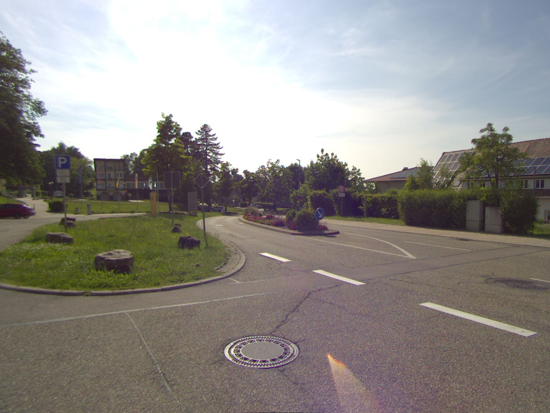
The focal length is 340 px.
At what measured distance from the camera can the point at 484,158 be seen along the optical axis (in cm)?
1609

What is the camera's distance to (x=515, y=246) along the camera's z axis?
11.7m

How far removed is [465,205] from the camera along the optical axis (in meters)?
17.5

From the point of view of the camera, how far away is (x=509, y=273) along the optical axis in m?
7.26

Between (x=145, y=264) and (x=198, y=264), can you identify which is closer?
(x=145, y=264)

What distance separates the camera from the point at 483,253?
33.1 ft

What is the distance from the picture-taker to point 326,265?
819 cm

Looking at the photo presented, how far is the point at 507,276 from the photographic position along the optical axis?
7.06m

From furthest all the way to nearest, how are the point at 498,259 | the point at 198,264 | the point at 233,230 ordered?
the point at 233,230 → the point at 498,259 → the point at 198,264

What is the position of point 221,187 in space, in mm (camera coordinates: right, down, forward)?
(-9466, -3314, 60303)

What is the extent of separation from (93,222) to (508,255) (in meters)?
17.2

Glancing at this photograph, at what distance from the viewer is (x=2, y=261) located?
663 centimetres

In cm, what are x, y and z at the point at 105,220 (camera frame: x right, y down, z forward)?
(-837, 68, 1691)

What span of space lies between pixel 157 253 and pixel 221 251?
1.75 meters

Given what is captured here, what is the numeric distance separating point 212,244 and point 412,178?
26651 mm

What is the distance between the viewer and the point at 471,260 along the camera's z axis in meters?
8.91

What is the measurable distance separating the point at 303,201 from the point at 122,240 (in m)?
45.4

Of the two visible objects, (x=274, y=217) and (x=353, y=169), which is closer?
(x=274, y=217)

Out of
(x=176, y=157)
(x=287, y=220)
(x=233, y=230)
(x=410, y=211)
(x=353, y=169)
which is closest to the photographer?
(x=233, y=230)

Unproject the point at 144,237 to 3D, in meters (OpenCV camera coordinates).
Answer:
(-4.33, 0.99, 11.38)

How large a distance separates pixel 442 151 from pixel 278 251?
4864 cm

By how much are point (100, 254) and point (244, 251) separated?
4448 millimetres

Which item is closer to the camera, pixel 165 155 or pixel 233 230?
pixel 233 230
